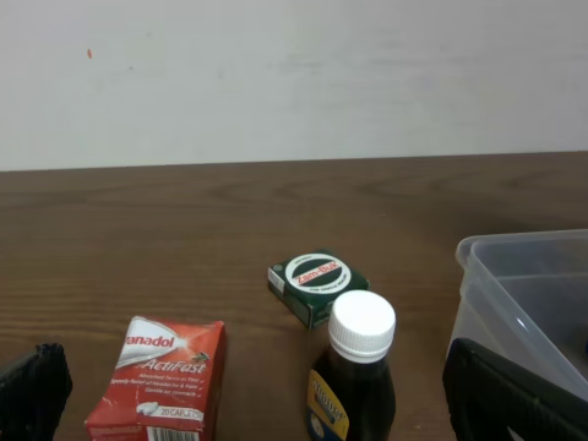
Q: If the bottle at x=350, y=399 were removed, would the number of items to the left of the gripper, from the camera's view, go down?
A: no
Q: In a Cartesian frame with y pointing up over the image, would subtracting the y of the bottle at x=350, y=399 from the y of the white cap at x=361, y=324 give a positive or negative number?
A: positive
